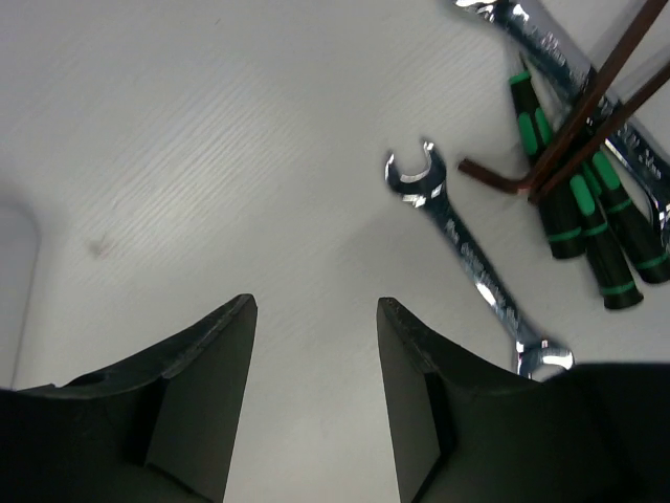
In an upside-down mirrored copy of this picture, flipped only top to bottom, which half holds the black handle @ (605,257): left or right? right
Where would you grab the black handle, its right or left side, to pull it out toward the nearest side edge of the image? right
